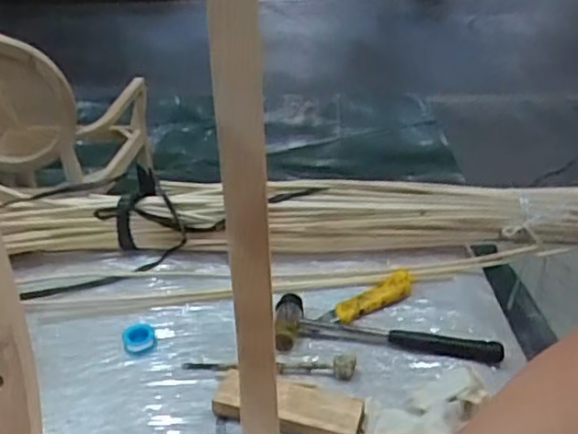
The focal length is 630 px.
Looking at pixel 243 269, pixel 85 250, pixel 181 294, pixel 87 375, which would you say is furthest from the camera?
pixel 85 250

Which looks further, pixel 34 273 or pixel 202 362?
pixel 34 273

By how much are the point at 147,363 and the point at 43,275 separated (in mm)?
256

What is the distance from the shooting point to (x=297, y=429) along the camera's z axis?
2.244ft

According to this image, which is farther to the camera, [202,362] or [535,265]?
[535,265]

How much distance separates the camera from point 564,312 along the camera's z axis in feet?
6.565

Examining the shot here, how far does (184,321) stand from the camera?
2.783 ft

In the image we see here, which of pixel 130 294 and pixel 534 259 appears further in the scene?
pixel 534 259

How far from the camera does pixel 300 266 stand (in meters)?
0.939

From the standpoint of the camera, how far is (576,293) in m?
2.002

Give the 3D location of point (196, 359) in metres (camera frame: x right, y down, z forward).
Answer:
(-0.117, 0.178, 0.788)

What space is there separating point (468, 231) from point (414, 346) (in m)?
0.235

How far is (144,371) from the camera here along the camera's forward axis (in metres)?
0.774

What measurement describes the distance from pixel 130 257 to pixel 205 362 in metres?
0.259

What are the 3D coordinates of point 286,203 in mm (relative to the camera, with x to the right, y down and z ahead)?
(-4, -20, 936)

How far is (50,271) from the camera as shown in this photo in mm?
937

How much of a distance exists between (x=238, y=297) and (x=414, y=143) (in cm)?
251.8

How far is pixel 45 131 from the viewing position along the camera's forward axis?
6.494ft

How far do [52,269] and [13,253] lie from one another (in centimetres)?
8.0

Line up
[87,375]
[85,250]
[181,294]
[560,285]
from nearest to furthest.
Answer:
[87,375] < [181,294] < [85,250] < [560,285]

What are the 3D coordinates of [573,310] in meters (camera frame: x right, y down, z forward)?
(0.878, 0.288, 2.000)

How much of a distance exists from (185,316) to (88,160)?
190.7cm

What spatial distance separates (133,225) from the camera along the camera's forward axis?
0.952 m
